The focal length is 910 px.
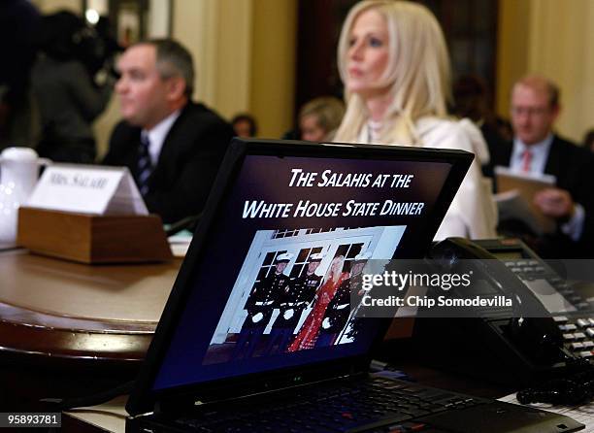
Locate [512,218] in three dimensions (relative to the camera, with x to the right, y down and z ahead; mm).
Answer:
(789, 9, 3336)

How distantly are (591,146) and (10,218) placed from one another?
4.60m

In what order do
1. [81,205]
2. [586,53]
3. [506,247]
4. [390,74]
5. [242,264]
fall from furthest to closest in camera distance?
[586,53]
[390,74]
[81,205]
[506,247]
[242,264]

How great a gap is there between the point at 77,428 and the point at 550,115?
3994 millimetres

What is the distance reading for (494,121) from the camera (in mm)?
5477

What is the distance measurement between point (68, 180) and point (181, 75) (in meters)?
1.93

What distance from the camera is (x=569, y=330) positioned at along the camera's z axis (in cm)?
111

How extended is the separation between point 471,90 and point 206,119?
6.05 ft

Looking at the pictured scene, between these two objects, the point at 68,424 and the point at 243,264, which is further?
the point at 68,424

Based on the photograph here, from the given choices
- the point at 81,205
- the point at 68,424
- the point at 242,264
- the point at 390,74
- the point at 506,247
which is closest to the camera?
the point at 242,264

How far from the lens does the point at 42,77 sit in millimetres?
4902

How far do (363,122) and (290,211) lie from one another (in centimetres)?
191

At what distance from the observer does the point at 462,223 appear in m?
2.36

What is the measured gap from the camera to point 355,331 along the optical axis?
1.02m

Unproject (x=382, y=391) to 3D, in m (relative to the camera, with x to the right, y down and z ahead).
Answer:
(0.09, 0.19, 0.98)

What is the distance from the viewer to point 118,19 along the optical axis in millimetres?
6148

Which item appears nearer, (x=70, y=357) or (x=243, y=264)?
(x=243, y=264)

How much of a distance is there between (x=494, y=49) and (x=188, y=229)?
5.27m

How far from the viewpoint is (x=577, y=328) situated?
1.12 m

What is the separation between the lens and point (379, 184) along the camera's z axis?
936 mm

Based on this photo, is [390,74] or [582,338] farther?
[390,74]

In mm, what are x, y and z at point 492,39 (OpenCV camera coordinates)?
(1528, -1384, 7137)

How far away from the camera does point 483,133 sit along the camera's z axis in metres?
4.81
